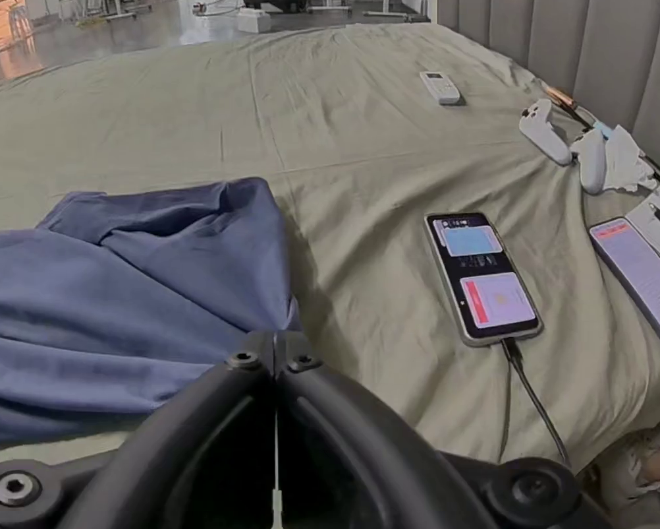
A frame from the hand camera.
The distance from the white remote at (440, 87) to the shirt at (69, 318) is 64.7 cm.
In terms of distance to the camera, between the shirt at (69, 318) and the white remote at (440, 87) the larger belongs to the white remote.
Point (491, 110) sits 56.4 cm from the camera.
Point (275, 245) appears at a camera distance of 32.6 cm.
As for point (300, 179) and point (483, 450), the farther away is point (300, 179).
